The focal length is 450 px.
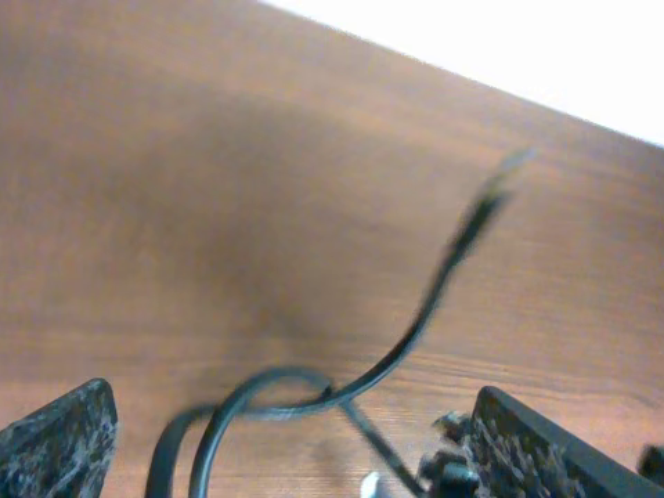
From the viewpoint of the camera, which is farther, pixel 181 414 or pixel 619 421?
pixel 619 421

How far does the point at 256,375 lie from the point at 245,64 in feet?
1.00

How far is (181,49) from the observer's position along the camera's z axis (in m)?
0.42

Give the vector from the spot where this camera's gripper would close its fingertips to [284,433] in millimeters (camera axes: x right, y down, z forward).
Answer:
(-30, 110, 252)

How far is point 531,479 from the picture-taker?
0.257 ft

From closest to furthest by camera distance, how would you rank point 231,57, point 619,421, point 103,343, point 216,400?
point 103,343
point 216,400
point 231,57
point 619,421

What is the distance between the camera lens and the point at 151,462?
296mm

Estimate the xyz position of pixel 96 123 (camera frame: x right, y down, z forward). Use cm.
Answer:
(-19.6, -10.4, 35.9)

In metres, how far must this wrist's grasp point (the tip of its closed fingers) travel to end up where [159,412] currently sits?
0.26

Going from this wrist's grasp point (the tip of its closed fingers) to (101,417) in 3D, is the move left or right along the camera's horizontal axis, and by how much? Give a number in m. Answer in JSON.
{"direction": "left", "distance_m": 0.038}

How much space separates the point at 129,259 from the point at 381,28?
412mm

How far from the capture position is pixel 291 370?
0.37 meters

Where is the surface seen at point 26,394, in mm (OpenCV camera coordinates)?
(-199, 95, 278)

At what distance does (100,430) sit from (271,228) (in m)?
0.32

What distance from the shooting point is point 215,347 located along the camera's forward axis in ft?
1.13

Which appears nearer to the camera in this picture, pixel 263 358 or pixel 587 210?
pixel 263 358

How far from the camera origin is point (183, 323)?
33.9 cm

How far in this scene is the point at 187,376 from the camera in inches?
12.90

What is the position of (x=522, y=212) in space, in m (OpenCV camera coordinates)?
(0.232, -0.045, 0.566)

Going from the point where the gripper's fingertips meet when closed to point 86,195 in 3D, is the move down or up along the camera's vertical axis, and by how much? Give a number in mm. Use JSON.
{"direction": "up", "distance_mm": 75}

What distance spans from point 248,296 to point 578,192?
0.50m

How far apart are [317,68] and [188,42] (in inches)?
5.49

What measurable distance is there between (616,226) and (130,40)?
65.1 cm

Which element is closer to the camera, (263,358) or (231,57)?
(263,358)

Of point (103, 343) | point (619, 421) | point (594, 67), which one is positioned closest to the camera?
point (103, 343)

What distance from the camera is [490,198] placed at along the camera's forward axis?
1.798 feet

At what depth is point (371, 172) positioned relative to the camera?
18.79 inches
